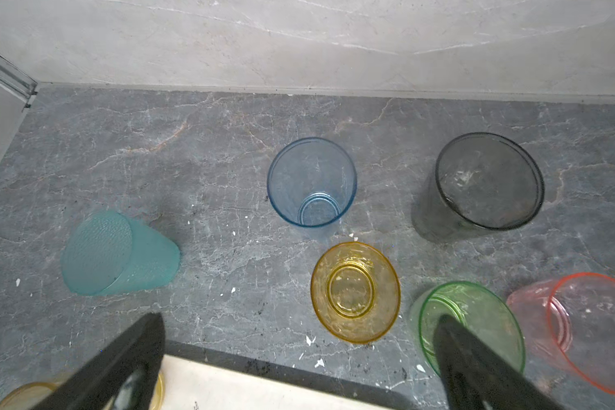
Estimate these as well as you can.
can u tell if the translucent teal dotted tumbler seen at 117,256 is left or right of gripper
Left
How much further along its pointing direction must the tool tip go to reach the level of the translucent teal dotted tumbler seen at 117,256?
15.1 centimetres
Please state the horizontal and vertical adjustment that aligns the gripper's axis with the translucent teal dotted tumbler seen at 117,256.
Left 18.9 centimetres and down 11.2 centimetres
